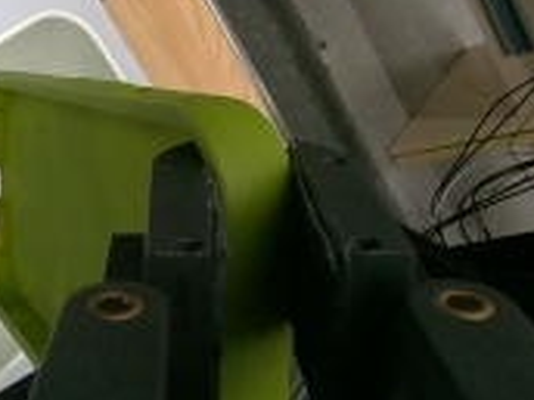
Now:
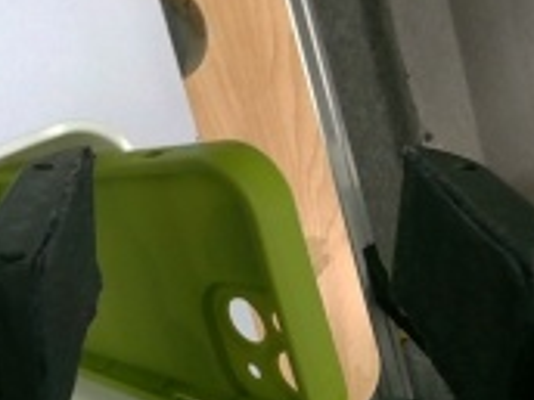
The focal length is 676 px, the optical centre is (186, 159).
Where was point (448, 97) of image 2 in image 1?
[331, 6]
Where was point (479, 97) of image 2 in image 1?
out of view
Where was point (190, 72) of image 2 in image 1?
out of view
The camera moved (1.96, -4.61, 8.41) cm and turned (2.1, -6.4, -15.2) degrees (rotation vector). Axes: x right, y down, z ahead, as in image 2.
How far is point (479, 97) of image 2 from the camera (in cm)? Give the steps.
In image 1: out of view, so can't triangulate
Depth by eye: about 153.5 cm
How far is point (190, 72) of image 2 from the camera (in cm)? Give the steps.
In image 1: out of view, so can't triangulate
Depth by eye: about 34.3 cm
